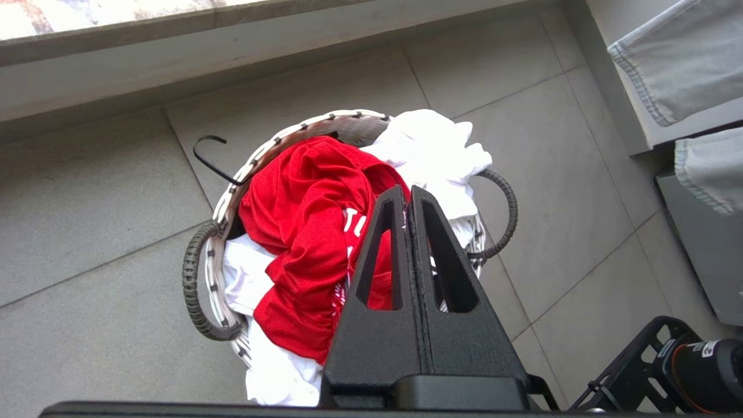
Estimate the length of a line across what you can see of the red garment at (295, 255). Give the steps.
True span ≈ 22.3 cm
Opposite edges: (260, 325), (352, 146)
Apparent span = √((352 − 260)² + (325 − 146)²) = 201 px
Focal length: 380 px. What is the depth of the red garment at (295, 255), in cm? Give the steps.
Distance from the camera = focal length × true span ÷ apparent span = 380 × 22.3 ÷ 201 = 42.2 cm
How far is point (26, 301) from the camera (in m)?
0.595
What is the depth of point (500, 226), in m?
1.026
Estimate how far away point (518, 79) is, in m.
1.115
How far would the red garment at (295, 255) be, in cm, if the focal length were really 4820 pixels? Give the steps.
Distance from the camera = focal length × true span ÷ apparent span = 4820 × 22.3 ÷ 201 = 534.8 cm
